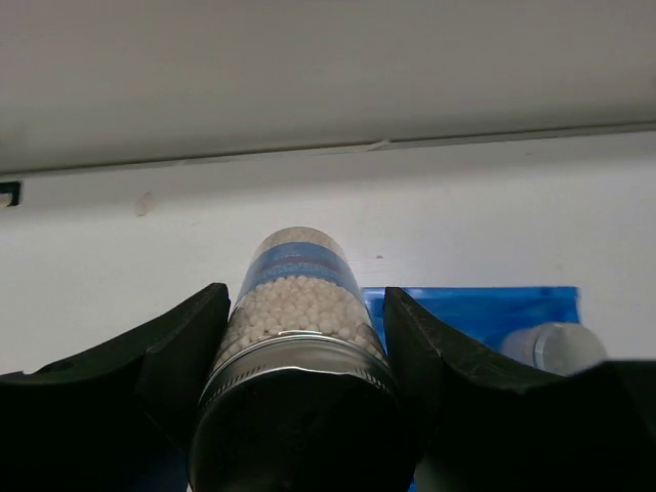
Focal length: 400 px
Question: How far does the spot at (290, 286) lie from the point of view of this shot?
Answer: Approx. 11.7 centimetres.

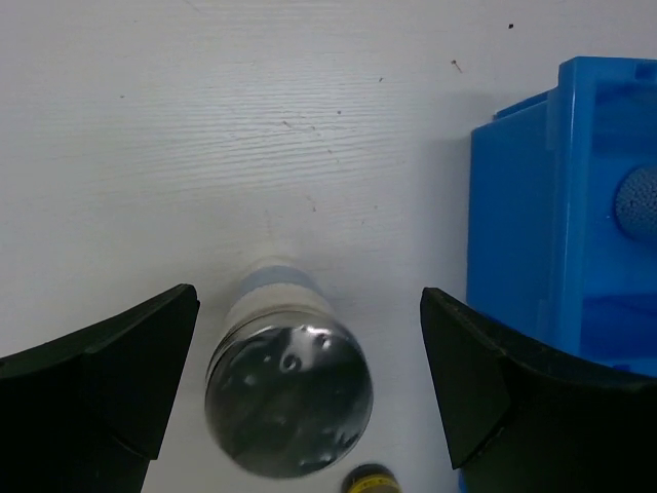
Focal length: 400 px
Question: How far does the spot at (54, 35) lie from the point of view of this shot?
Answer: Approx. 24.1 centimetres.

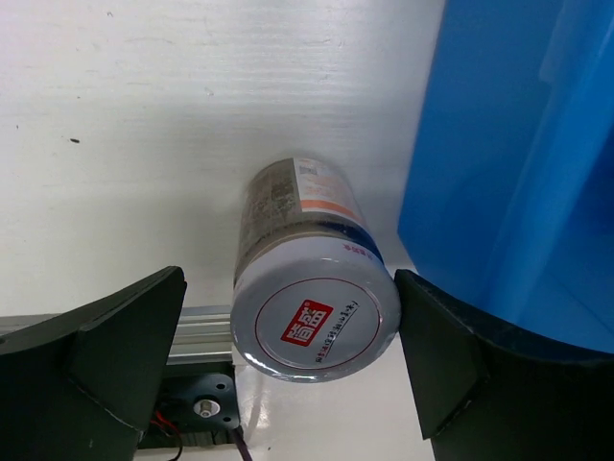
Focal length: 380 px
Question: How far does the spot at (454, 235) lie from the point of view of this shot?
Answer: Approx. 14.3 centimetres.

